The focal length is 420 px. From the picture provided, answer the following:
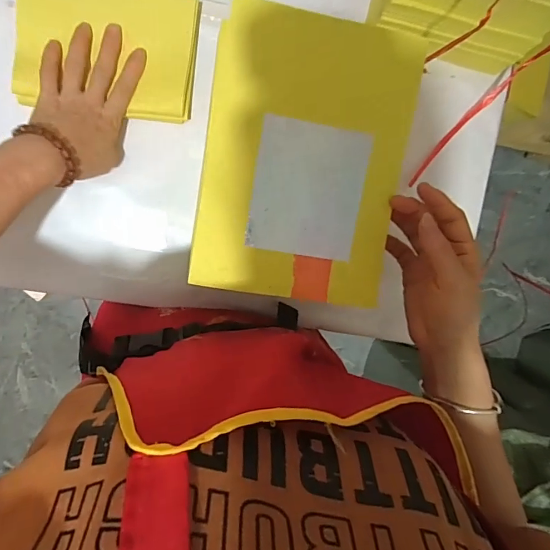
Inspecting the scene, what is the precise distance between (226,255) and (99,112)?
0.599ft

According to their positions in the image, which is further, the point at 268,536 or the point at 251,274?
the point at 251,274

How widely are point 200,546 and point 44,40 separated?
0.409 m

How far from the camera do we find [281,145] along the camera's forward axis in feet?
1.090

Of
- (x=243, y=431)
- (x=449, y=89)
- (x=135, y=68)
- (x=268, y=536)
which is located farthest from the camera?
(x=449, y=89)

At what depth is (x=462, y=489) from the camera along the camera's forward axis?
0.858ft

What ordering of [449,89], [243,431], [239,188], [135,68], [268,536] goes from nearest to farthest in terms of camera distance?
[268,536], [243,431], [239,188], [135,68], [449,89]

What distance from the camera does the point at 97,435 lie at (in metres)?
0.196

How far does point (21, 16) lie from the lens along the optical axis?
33.7 centimetres

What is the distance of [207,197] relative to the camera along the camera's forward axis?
0.326m

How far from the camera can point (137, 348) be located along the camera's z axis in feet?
1.244

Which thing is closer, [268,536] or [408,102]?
[268,536]

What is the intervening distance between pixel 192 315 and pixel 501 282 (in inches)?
57.86

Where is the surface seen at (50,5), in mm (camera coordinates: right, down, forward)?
(-205, -246, 339)

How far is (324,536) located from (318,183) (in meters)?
0.244

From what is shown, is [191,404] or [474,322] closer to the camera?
[191,404]

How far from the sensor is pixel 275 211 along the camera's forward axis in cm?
34.4

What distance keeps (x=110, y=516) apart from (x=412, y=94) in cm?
33.9

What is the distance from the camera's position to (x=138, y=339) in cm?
38.8

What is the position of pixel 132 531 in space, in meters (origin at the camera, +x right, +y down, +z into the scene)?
(-0.053, 0.093, 0.160)

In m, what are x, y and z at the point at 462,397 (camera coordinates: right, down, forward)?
(0.144, 0.092, 0.352)

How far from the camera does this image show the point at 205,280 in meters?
0.334
